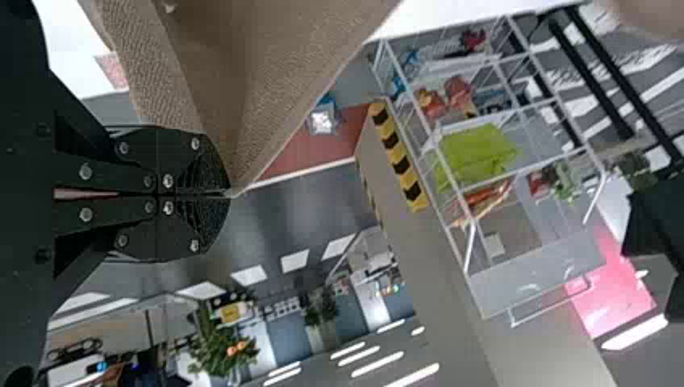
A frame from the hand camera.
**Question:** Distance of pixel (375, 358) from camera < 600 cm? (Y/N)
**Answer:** N.

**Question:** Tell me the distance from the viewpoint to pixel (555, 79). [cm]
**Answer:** 315 cm.

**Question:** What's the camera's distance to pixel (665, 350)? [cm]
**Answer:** 361 cm.

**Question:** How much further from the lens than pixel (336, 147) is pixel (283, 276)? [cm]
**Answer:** 549 cm.

